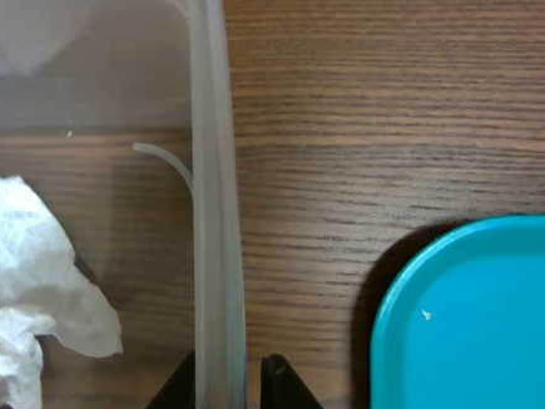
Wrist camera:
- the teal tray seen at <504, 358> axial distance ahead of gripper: 4.2 centimeters
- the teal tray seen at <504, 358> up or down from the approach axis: down
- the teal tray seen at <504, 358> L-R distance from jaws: right: 10.0 centimeters
